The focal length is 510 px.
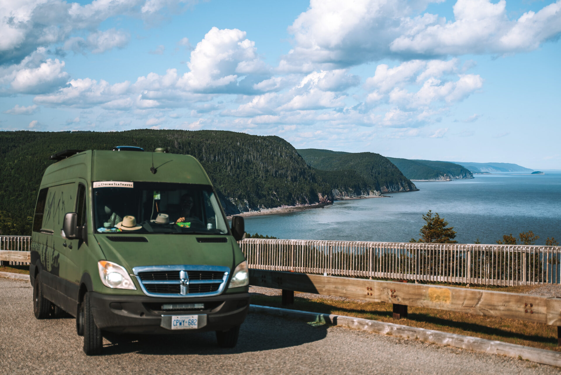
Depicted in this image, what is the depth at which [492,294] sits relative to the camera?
7156 millimetres

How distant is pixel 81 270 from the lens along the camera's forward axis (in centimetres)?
661

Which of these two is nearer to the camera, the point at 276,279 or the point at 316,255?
the point at 276,279

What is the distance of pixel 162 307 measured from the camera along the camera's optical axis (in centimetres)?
604

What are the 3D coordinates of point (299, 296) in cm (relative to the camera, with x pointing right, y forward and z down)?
(52, 1424, 302)

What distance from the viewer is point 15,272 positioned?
18344mm

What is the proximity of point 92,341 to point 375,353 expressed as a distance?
3570 mm

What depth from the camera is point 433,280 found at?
63.2ft

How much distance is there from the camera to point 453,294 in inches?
296

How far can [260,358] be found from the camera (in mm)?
6379

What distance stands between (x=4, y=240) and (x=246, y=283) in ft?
63.2

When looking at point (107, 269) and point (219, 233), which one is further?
point (219, 233)

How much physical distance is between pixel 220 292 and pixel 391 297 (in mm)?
3223

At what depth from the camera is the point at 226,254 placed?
21.4 ft

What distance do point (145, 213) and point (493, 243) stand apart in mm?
65832

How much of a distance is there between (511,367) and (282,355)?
2.72 meters

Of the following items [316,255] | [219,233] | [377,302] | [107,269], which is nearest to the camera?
[107,269]

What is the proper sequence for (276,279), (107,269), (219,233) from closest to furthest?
(107,269), (219,233), (276,279)

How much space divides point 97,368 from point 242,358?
1706 mm

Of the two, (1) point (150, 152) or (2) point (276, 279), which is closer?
(1) point (150, 152)

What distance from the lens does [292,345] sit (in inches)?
279

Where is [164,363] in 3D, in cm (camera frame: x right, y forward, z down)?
(-138, 610, 209)

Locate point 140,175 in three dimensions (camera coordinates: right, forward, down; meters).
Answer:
(-2.01, 7.35, -0.18)
